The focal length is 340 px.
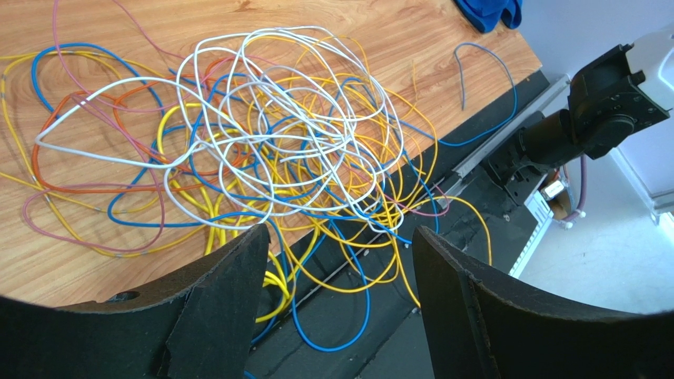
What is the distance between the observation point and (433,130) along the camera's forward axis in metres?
0.379

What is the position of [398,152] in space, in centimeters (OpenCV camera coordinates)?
(5.7, -4.0, 34.3)

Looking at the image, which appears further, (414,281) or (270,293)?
(414,281)

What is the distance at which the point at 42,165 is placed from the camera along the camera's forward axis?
0.194 metres

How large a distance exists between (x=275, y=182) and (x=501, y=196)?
0.890ft

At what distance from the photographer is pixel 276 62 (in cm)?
30.7

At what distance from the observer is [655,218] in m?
0.604

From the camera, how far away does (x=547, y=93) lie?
579mm

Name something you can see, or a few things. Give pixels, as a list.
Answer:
- tangled cables (269, 134)

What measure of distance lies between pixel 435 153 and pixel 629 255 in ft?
1.237

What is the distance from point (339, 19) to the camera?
37.3 cm

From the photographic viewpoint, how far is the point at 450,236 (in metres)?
0.333

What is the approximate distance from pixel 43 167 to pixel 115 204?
4.2 centimetres

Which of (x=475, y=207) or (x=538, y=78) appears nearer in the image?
(x=475, y=207)

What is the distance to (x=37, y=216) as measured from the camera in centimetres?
18.5

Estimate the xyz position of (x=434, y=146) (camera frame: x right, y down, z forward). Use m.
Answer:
(0.103, -0.052, 0.377)

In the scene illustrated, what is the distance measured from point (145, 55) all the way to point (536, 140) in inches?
16.70

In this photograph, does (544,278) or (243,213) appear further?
(544,278)
